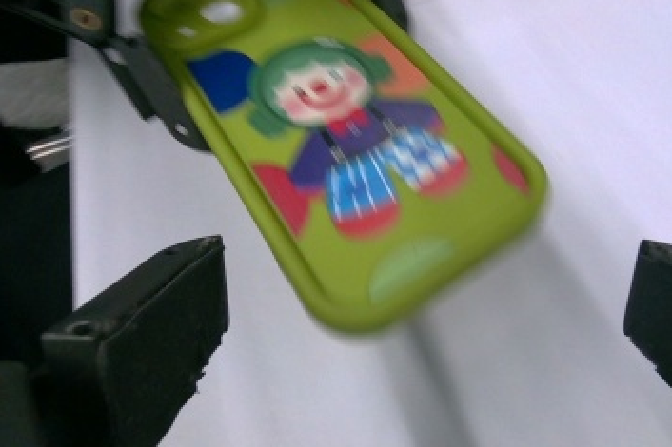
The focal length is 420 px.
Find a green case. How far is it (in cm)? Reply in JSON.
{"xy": [389, 183], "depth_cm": 11.7}
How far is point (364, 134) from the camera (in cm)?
12.6
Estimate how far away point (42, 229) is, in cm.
27.3
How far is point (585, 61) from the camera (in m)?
0.250
